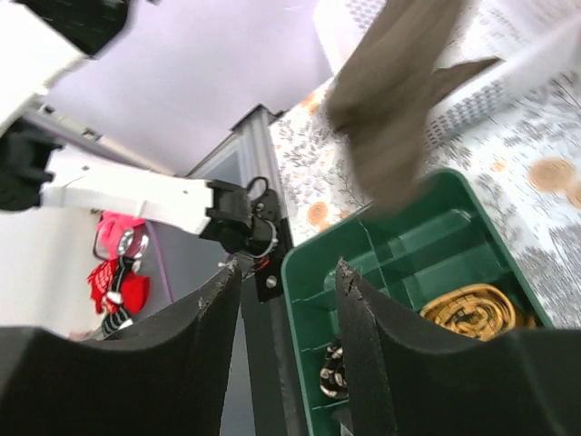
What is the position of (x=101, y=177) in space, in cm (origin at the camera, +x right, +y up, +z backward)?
(-22.9, 5.4, -42.8)

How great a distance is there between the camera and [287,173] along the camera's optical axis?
0.65 meters

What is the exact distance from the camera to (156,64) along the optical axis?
0.66m

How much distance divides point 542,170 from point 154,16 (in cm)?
61.4

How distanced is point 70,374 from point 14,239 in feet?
8.09

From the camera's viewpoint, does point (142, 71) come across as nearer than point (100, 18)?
No

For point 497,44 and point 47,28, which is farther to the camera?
point 497,44

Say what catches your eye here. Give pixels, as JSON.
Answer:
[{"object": "green tray", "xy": [399, 251]}]

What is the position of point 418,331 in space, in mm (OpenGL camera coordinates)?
(28, -24, -77)

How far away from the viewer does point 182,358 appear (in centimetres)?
6.9

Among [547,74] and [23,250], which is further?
[23,250]

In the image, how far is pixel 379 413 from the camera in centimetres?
7.3

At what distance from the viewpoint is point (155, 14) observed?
0.59 metres

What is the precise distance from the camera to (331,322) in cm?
46.3

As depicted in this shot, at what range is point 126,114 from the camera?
730 mm

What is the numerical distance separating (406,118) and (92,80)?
63.7cm

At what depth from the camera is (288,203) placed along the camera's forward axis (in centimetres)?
61.6

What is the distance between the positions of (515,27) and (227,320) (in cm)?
54.8
